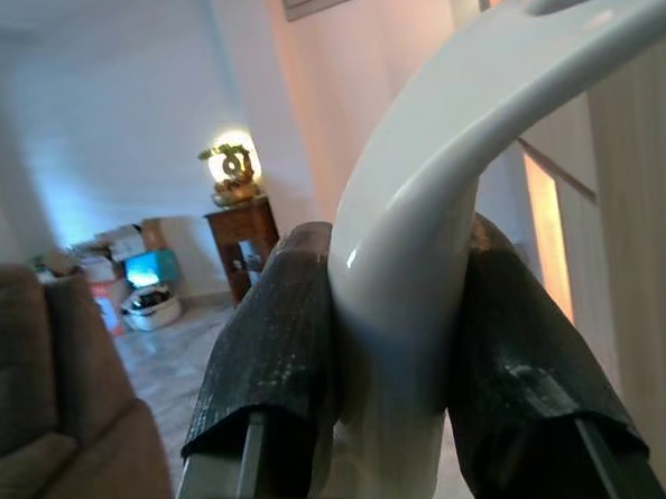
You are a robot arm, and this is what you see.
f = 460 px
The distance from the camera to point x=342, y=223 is 6.5 centimeters.
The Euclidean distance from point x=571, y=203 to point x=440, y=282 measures 98.1 centimeters.
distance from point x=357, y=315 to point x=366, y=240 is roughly 1.2 centimeters
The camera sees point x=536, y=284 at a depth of 6.8 centimeters.
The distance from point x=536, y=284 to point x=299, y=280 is 3.5 centimeters.
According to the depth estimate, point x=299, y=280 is 6.8 centimeters from the camera.
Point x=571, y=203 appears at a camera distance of 91.7 centimeters.
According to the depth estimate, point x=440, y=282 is 6.0 centimeters from the camera.
